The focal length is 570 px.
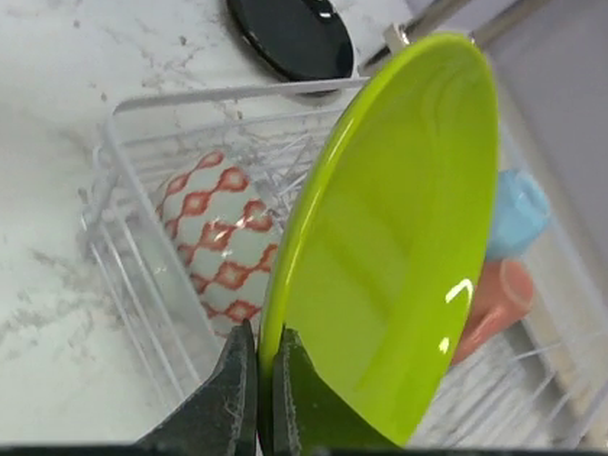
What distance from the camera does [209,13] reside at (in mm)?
528

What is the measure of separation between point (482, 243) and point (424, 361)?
0.054 metres

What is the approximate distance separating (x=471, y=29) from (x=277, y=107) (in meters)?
0.347

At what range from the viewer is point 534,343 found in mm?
564

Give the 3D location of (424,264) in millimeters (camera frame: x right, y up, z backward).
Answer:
(48, -15, -230)

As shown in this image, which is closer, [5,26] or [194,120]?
[5,26]

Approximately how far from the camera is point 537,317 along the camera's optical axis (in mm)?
555

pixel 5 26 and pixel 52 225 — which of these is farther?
pixel 5 26

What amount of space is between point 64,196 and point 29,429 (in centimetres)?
14.7

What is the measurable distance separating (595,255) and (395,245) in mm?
578

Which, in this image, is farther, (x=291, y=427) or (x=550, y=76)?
(x=550, y=76)

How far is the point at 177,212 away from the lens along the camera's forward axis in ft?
0.920

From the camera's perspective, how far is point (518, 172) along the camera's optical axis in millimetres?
491

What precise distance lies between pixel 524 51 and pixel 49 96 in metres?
0.574

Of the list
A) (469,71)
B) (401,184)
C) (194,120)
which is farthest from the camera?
(194,120)

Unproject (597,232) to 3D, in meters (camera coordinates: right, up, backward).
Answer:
(0.354, -0.006, -0.700)

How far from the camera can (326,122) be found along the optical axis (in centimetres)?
57.2

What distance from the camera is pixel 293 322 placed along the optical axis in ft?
0.548

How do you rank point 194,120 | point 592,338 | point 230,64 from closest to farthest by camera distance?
point 194,120, point 230,64, point 592,338

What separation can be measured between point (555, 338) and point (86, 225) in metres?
0.440

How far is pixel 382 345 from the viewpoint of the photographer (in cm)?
22.4

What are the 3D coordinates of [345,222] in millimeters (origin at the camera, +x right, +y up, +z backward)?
(13, 2, -184)

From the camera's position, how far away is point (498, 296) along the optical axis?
438mm
